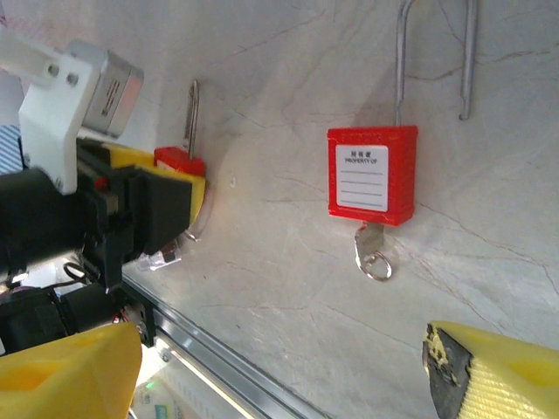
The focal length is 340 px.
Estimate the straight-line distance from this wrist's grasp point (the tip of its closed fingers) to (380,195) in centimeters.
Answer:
9.1

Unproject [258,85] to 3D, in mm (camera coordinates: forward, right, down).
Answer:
(218, -11, -80)

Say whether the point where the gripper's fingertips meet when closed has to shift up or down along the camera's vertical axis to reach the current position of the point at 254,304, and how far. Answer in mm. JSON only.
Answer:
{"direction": "down", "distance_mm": 41}

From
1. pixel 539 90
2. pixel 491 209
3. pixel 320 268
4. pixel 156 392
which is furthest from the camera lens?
pixel 156 392

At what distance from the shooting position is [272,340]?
0.275m

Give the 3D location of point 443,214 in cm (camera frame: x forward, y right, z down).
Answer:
(16.2, 8.0, 0.2)

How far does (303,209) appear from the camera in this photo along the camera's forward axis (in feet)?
0.720

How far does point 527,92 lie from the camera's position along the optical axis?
130 millimetres

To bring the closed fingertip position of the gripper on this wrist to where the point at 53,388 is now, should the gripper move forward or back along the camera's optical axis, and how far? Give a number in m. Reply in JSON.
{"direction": "back", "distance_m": 0.032}

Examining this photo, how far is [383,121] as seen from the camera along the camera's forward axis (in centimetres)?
17.0

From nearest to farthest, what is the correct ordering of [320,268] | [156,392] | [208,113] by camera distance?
1. [320,268]
2. [208,113]
3. [156,392]

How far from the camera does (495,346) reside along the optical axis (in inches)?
2.89

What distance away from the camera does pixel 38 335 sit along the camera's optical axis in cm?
38.5

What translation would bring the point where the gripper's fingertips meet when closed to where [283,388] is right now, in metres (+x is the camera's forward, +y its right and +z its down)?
(0.190, 0.005, 0.113)

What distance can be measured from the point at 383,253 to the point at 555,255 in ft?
0.244

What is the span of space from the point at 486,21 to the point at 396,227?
0.319 ft

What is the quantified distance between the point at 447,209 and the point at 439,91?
0.177 ft

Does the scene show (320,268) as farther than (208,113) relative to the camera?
No

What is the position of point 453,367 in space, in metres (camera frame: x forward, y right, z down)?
(0.078, 0.041, 0.036)

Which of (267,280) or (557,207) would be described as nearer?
(557,207)

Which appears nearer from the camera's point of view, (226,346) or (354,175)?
(354,175)

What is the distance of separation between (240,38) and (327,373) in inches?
9.24

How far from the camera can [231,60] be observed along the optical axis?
22.9cm

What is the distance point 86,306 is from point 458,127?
1.509 ft

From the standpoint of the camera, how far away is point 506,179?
0.141 metres

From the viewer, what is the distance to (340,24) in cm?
17.3

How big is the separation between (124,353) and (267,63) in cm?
18.0
